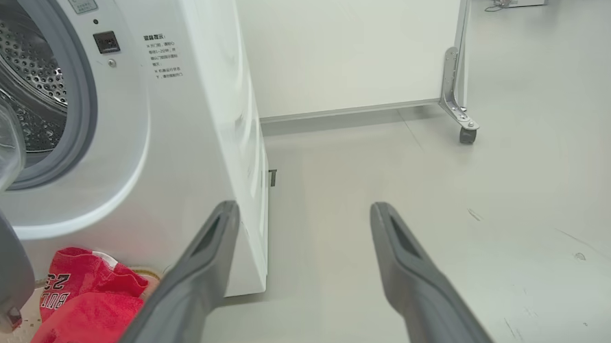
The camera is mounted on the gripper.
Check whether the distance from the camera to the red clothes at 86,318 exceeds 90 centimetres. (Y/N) N
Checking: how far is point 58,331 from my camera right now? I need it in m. 0.368 metres
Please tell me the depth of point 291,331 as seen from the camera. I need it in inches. 20.2 inches
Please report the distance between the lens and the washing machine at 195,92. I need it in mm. 345 millimetres
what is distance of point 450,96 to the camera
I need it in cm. 103.3 centimetres
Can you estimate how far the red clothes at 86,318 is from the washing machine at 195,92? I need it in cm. 31.5 centimetres
